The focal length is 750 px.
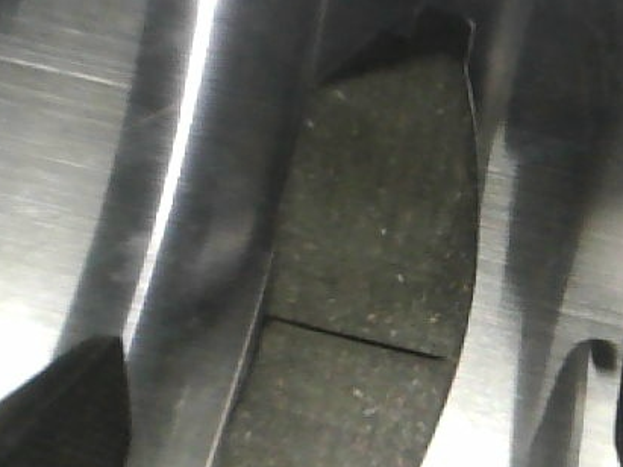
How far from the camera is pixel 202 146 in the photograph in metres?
0.136

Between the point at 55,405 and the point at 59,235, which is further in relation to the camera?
the point at 59,235

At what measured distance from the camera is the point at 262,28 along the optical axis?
0.132 m

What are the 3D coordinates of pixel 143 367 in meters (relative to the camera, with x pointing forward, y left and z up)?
(0.144, 0.031, -0.025)

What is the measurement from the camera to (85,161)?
14.0 centimetres

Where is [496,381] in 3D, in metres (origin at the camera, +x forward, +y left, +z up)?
(0.136, -0.034, -0.027)

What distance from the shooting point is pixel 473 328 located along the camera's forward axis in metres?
0.134

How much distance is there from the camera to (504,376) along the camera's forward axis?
13.5 centimetres

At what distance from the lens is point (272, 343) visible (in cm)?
13.1

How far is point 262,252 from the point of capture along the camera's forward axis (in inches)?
5.38

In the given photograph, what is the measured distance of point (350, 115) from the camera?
0.123 meters

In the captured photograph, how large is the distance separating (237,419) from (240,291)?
2.2cm

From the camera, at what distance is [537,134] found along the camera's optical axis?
12.7cm

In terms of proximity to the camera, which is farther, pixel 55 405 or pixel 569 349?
pixel 569 349

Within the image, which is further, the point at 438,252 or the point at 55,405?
the point at 438,252

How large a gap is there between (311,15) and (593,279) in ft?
0.223

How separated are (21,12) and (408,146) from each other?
7.4 cm

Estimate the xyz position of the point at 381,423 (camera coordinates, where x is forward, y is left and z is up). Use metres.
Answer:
(0.132, -0.012, -0.033)

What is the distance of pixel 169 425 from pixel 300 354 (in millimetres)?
32
